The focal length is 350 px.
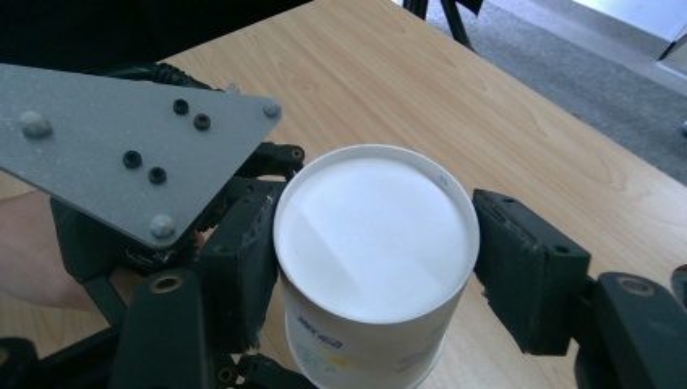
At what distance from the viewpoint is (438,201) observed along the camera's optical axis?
9.1cm

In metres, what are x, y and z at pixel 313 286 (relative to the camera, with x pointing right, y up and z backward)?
(-0.006, -0.020, -0.077)

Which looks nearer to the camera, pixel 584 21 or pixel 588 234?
pixel 588 234

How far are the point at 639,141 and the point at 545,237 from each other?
1376mm

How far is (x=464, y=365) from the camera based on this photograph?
0.242 metres

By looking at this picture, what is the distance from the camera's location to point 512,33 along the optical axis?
4.742 ft

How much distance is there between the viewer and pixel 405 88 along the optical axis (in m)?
0.401

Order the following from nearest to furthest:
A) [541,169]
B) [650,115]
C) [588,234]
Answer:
[588,234] < [541,169] < [650,115]

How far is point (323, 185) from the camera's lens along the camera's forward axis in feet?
0.303

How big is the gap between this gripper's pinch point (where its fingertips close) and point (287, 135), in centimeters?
27.5

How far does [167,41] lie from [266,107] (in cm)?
125.0

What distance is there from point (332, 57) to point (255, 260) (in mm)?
410

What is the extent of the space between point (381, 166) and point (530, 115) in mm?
335

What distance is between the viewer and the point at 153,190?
88mm

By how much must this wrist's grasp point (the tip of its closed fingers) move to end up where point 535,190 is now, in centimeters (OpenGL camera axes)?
(16.5, 1.3, -20.2)

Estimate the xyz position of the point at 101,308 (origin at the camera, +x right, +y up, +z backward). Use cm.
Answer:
(-8.4, -4.0, -12.2)

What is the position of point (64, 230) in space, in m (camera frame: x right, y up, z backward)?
(-0.094, -0.012, -0.117)

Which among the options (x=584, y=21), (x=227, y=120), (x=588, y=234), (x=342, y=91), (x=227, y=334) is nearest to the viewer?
(x=227, y=334)

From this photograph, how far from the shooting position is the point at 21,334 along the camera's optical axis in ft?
0.878

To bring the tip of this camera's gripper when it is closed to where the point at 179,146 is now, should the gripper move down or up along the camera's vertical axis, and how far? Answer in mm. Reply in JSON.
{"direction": "up", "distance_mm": 21}

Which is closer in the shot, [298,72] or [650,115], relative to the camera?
[298,72]

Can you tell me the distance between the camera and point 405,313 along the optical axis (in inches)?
2.91

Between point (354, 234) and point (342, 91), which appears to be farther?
point (342, 91)

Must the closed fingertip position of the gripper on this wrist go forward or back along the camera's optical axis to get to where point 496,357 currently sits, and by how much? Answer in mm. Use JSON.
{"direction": "forward", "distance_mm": 131}

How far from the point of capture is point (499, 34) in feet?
4.732

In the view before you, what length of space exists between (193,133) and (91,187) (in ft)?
0.090

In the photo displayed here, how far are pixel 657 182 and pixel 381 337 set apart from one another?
1.188ft
